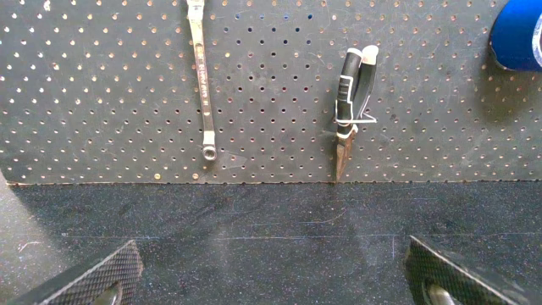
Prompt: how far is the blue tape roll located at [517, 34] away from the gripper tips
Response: approx 34.8 centimeters

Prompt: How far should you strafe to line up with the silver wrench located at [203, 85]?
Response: That's 8.6 centimeters left.

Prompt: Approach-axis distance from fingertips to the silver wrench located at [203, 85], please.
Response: 23.9 centimeters in the pointing direction.

